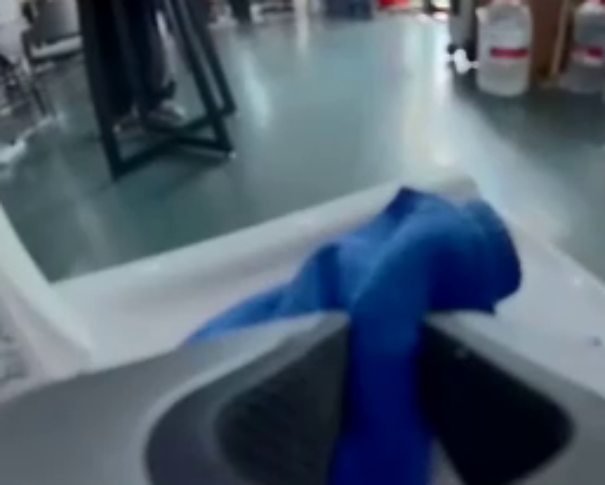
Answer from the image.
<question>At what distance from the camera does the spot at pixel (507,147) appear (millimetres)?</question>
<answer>1049 mm.</answer>
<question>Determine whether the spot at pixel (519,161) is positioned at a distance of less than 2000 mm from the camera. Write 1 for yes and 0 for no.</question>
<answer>1</answer>
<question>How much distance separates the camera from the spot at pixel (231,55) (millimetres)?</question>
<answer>2862 mm.</answer>
